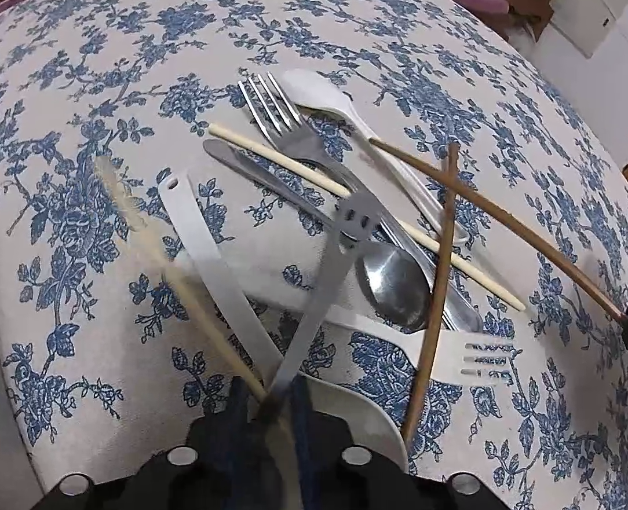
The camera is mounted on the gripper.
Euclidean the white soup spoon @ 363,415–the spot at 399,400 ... 3 centimetres
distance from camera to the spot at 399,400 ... 14 centimetres
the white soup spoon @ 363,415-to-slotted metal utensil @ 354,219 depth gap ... 5 centimetres
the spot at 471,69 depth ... 28 centimetres
